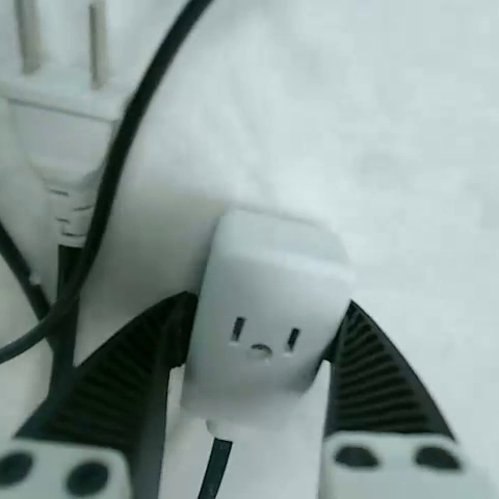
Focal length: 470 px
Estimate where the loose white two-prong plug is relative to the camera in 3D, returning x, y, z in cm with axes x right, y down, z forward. (-3.9, -3.2, 10.8)
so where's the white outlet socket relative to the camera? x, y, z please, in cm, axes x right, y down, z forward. (0.6, 1.7, 11.2)
